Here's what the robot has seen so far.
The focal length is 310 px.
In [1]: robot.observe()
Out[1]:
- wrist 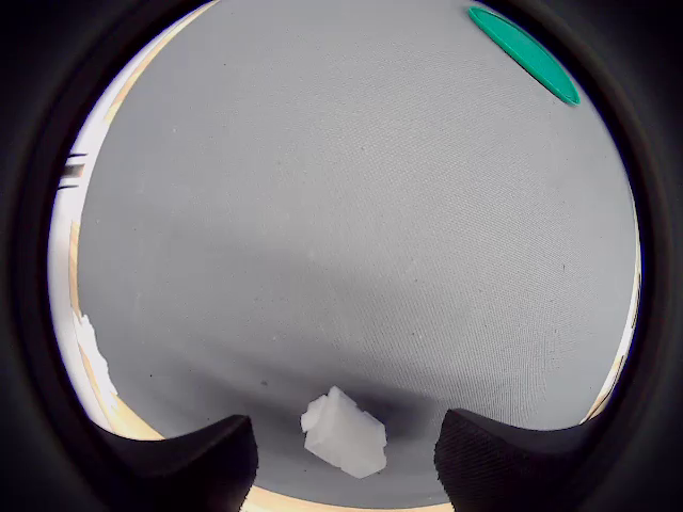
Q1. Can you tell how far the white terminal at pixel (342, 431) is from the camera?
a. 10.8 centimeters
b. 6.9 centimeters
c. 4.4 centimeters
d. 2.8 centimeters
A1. b

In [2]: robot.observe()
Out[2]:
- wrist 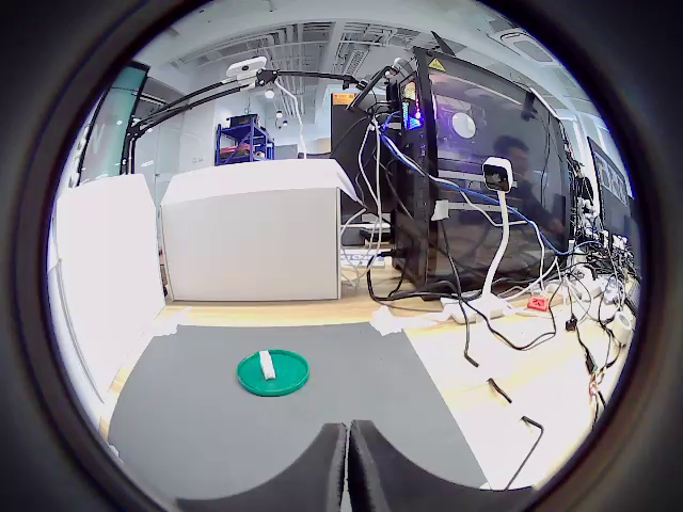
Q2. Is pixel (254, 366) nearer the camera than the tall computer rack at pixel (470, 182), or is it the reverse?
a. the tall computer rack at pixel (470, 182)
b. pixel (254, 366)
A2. b

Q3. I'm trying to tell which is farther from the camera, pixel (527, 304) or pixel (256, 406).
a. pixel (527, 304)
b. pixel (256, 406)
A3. a

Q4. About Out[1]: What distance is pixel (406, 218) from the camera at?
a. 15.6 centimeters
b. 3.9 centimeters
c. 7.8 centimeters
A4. c

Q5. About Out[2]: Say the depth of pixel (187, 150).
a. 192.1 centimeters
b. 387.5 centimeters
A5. b

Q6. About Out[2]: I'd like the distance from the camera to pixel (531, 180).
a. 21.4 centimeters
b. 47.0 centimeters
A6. b

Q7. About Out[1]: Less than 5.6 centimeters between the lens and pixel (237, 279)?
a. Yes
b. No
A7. b

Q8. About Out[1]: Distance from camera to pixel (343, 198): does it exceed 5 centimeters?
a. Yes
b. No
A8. a

